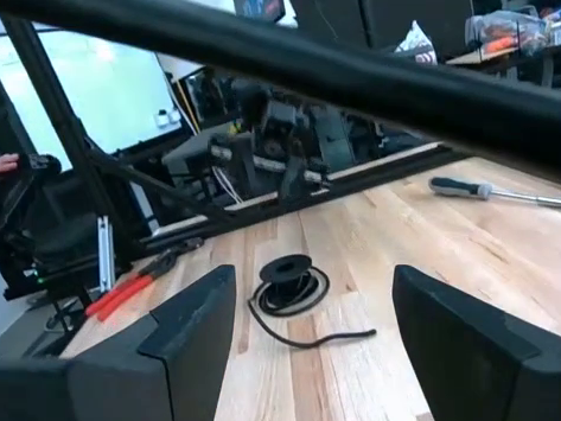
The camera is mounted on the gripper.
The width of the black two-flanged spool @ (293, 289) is 9cm.
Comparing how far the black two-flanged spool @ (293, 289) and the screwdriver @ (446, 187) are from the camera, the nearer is the black two-flanged spool.
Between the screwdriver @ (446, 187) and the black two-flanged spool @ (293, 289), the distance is 31cm.
